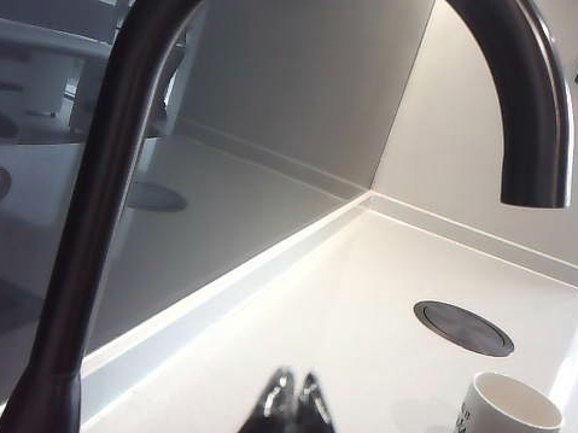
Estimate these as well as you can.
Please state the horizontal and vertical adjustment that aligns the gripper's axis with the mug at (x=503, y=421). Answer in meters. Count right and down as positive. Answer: [0.140, 0.341]
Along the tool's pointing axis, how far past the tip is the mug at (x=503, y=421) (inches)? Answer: 9.9
